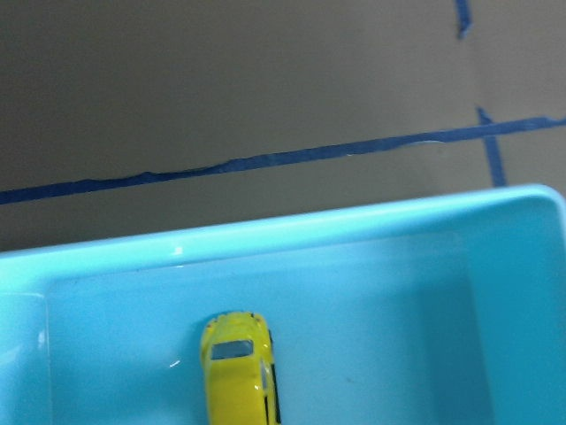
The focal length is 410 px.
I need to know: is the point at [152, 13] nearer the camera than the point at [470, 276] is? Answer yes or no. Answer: no
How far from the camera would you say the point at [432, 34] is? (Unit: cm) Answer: 32 cm
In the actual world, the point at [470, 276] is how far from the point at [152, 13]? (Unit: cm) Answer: 32 cm
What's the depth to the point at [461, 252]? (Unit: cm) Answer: 29 cm
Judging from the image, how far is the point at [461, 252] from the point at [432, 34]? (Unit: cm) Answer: 17 cm
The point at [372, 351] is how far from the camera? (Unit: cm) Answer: 28 cm
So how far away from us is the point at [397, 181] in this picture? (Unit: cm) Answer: 30 cm
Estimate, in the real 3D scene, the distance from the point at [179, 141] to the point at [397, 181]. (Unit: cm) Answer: 17 cm
